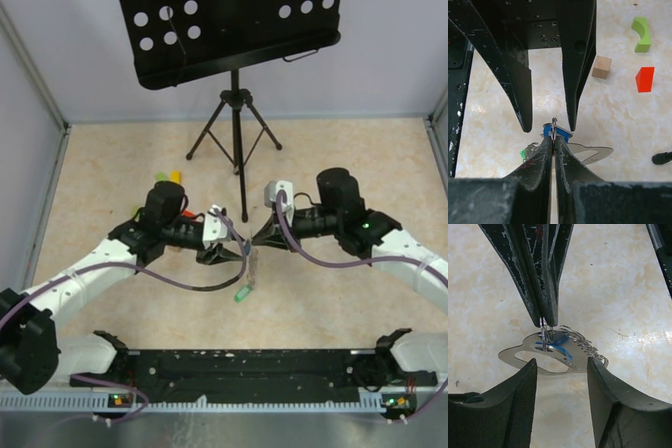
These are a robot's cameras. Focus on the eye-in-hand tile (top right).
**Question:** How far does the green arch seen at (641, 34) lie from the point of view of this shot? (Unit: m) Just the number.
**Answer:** 0.439

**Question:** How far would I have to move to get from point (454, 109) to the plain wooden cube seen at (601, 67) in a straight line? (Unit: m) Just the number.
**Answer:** 0.287

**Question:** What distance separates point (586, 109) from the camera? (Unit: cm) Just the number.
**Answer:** 37.9

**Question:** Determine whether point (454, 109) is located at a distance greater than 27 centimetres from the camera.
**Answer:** Yes

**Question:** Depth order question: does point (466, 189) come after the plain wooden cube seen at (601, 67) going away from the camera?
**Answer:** No

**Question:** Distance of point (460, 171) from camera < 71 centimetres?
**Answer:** Yes

